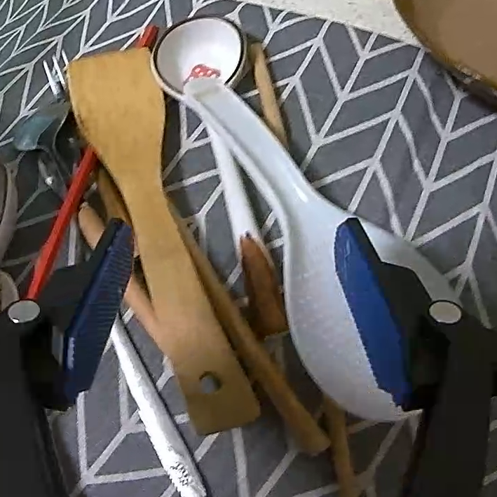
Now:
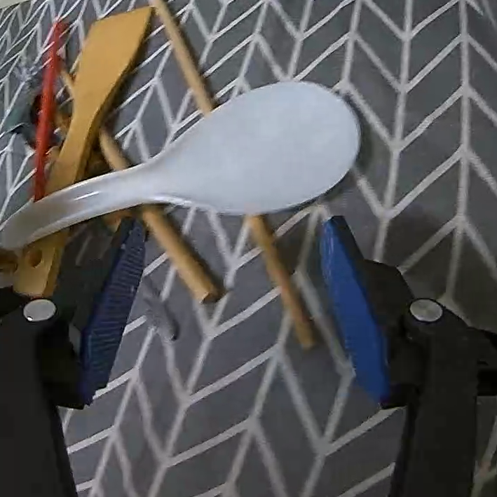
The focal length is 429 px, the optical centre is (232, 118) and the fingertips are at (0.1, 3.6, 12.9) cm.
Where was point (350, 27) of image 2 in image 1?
[484, 197]
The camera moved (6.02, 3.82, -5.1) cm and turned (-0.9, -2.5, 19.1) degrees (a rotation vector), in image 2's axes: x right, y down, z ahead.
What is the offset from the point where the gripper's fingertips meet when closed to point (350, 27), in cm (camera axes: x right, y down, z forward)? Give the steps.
In image 1: (484, 197)
Lens distortion: too large to triangulate
Depth by eye ≈ 20.5 cm
Right of the camera ≈ 5.9 cm
Down from the camera ≈ -4.5 cm
Offset = (right, down, depth) - fingertips = (5.9, -4.5, 20.5) - (0.1, 3.6, 12.9) = (5.8, -8.1, 7.6) cm
Between the fingers? no
